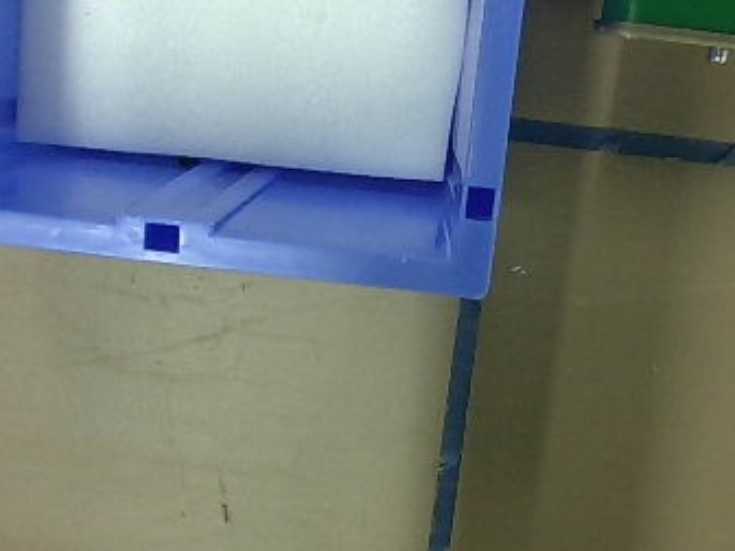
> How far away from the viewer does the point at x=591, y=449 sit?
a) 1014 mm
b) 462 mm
b) 462 mm
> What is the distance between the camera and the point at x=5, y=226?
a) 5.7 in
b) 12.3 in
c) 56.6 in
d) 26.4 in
b) 12.3 in
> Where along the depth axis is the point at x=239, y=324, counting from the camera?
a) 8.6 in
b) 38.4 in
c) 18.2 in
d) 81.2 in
c) 18.2 in
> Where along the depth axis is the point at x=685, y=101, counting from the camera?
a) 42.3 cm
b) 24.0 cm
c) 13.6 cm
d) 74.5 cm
a) 42.3 cm
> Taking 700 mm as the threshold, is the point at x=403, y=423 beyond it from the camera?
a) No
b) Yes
a) No
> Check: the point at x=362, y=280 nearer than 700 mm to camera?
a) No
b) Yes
b) Yes
